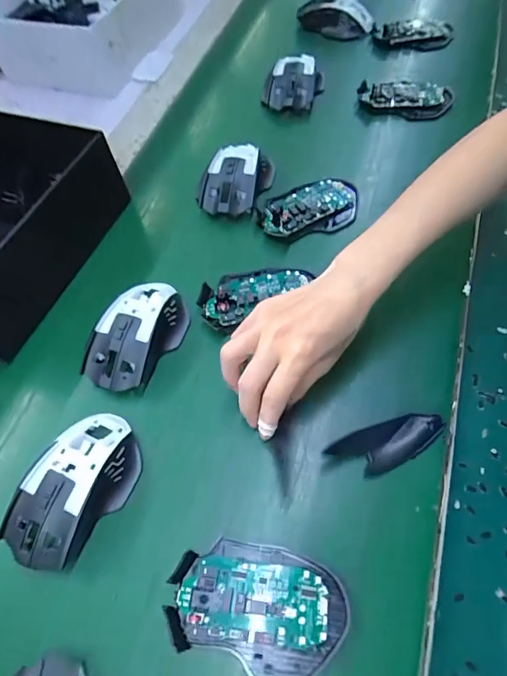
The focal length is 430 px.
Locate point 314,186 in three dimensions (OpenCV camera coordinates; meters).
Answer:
(0.066, -0.164, 0.468)

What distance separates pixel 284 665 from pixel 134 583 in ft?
0.384

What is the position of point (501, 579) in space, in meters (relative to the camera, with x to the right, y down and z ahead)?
(0.166, 0.162, 0.288)

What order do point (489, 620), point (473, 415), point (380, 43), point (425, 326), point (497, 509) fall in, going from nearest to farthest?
point (489, 620), point (497, 509), point (473, 415), point (425, 326), point (380, 43)

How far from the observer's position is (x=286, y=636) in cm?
27.4

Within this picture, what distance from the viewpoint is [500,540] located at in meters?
0.299

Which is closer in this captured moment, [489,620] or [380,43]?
[489,620]

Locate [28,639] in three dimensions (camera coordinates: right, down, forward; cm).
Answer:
(-19.5, 26.1, 37.6)

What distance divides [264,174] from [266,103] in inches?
5.36

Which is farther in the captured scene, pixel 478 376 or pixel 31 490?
pixel 478 376

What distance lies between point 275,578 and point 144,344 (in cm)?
20.3

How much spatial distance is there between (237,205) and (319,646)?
0.385 m

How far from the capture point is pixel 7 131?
0.465 metres

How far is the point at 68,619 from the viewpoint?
392mm

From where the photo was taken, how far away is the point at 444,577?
0.962ft

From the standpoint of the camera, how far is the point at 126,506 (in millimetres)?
330

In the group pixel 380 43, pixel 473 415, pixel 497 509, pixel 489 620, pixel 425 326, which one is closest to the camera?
pixel 489 620

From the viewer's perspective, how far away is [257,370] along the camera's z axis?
12.37 inches

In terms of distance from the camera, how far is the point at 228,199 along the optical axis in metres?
0.452

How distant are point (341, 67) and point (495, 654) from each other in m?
0.733

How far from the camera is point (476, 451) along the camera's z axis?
1.080ft

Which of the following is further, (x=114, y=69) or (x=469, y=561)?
(x=114, y=69)

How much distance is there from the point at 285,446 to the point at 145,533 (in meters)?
0.124
